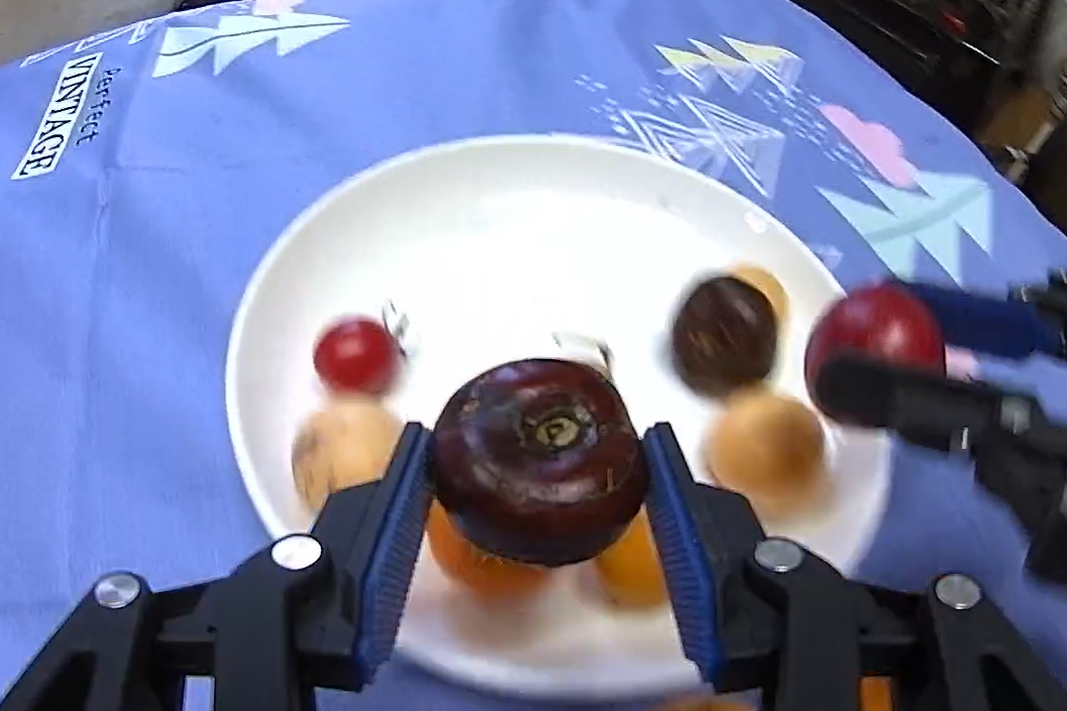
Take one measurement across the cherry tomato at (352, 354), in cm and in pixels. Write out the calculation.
Real size ≈ 3.2 cm
Edge pixels: (314, 351), (400, 358)
Size in pixels = √((400 − 314)² + (358 − 351)²) = 86 px
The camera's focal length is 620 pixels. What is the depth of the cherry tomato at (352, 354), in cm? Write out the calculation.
Depth = focal length × real size ÷ size in pixels = 620 × 3.2 ÷ 86 = 23.1 cm
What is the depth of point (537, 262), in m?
0.290
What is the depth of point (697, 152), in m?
0.377
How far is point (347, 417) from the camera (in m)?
0.180
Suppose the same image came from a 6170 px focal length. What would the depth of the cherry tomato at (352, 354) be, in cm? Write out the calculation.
Depth = focal length × real size ÷ size in pixels = 6170 × 3.2 ÷ 86 = 229.6 cm
